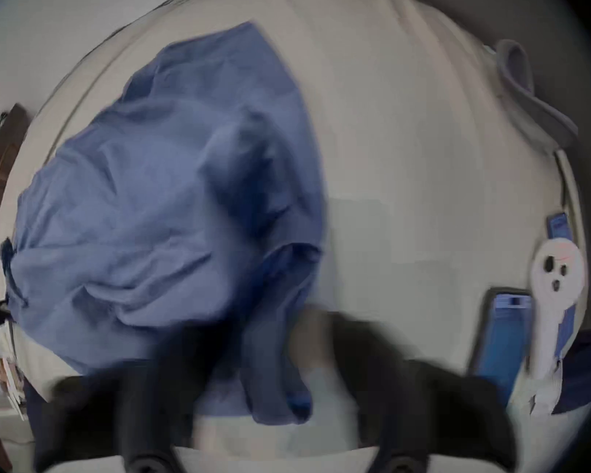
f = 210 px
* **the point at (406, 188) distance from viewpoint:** 0.154 meters.
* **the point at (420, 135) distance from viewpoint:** 0.153 meters.
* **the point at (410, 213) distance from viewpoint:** 0.153 meters.
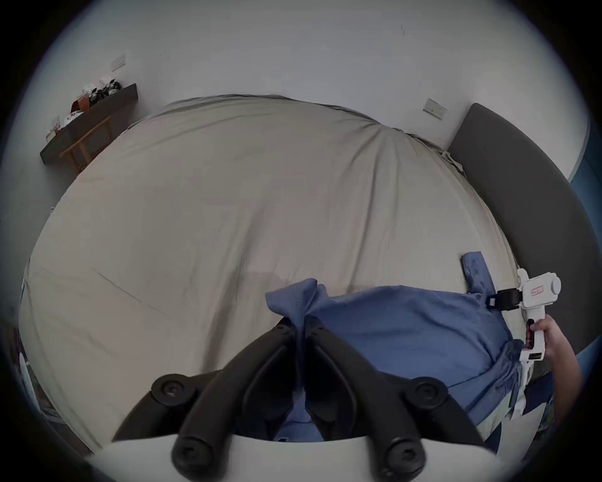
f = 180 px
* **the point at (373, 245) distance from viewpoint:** 0.293 meters.
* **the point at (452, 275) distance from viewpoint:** 0.291 meters.
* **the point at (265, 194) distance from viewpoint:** 0.318 meters.
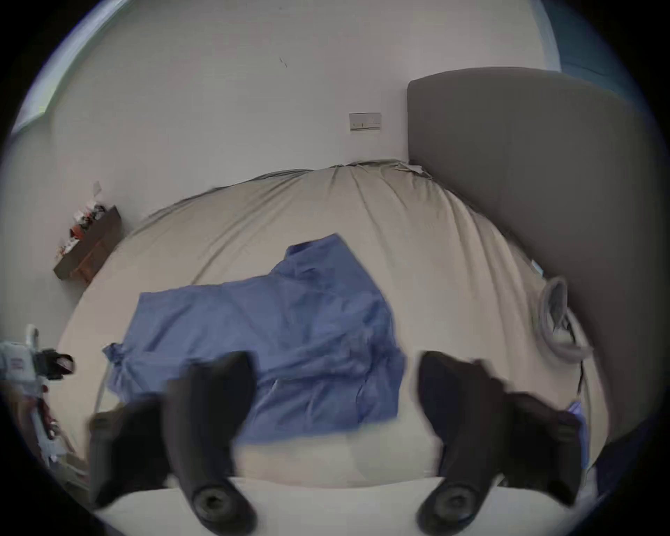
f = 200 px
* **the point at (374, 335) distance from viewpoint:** 0.286 meters.
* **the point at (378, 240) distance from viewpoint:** 0.474 meters.
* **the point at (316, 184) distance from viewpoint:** 0.828 meters.
